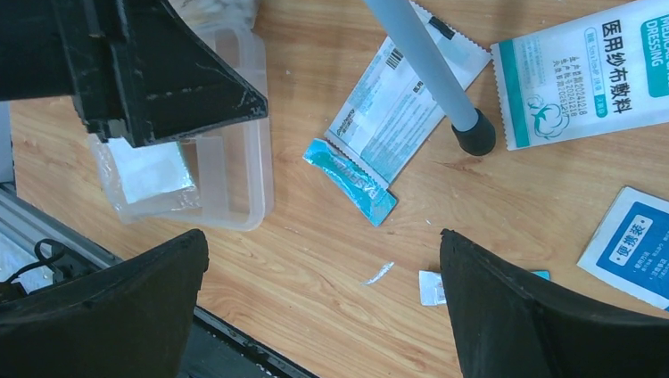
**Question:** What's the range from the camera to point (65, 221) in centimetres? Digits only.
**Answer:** 49.1

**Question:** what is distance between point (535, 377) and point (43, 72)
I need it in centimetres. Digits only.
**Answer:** 21.3

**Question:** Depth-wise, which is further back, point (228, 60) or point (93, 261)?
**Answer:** point (93, 261)

